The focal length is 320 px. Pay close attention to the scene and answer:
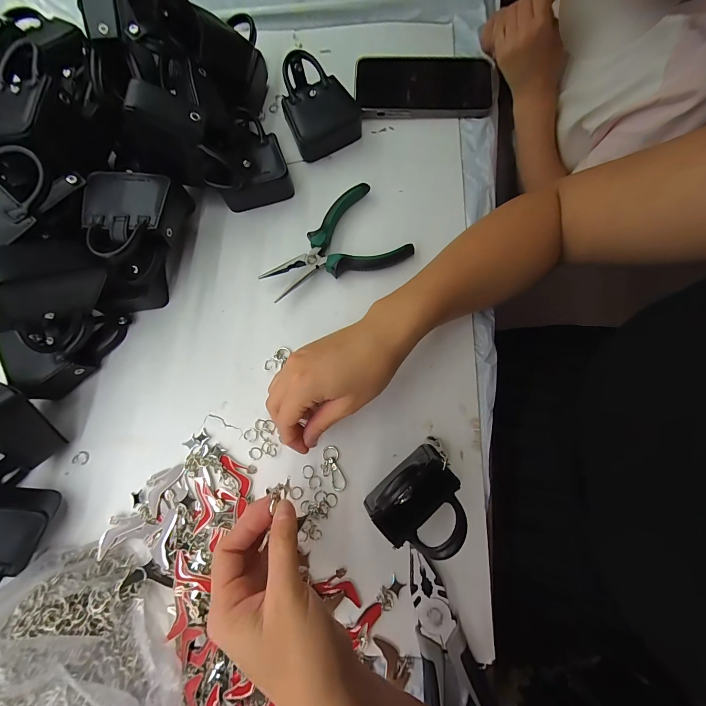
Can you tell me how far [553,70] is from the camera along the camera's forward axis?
0.334m

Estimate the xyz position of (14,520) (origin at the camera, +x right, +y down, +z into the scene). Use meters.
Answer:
(-0.277, 0.137, 0.261)

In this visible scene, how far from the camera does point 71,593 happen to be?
264 mm

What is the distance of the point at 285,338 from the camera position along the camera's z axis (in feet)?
1.087

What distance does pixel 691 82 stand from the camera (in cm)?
26.3

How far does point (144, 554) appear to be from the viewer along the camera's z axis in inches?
11.43

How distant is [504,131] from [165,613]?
66.6 centimetres

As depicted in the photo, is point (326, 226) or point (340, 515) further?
point (326, 226)

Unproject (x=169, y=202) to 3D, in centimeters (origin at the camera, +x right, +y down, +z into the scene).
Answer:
(-17.6, -14.4, 30.6)

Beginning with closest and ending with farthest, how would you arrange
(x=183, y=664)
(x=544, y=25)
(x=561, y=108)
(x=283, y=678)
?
(x=283, y=678) < (x=183, y=664) < (x=544, y=25) < (x=561, y=108)

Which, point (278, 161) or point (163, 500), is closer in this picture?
point (163, 500)

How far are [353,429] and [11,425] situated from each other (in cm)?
28.9

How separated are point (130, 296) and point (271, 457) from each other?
209mm

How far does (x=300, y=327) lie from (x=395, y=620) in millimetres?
280

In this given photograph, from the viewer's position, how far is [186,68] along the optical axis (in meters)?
0.304

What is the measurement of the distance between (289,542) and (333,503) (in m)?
0.090

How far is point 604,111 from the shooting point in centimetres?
31.4

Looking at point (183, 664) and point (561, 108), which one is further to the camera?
point (561, 108)

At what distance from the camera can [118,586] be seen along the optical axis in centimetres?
26.8

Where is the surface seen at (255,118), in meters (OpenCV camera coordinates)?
(-0.106, -0.256, 0.348)

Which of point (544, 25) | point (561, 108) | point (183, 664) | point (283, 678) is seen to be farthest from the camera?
point (561, 108)

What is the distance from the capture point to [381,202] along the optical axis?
361 mm

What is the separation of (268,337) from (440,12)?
1.526 ft
